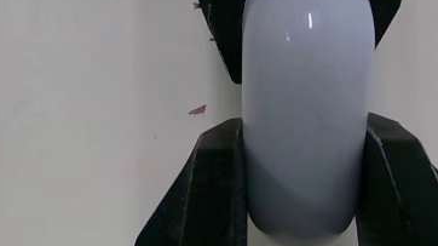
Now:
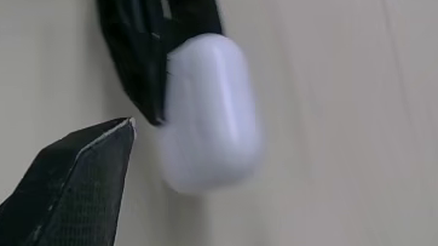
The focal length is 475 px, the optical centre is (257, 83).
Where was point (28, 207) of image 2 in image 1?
on the gripper
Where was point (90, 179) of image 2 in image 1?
on the gripper
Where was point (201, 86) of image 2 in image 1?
moved
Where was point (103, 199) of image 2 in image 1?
on the gripper
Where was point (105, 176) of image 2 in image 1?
on the gripper
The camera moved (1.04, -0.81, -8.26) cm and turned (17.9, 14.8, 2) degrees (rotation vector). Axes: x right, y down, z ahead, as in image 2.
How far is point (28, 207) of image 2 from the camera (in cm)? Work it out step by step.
In image 1: it moves with the camera, so can't triangulate
Depth ≈ 6.5 cm
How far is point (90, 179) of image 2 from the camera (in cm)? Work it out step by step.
In image 1: it moves with the camera, so can't triangulate
Depth ≈ 7.6 cm
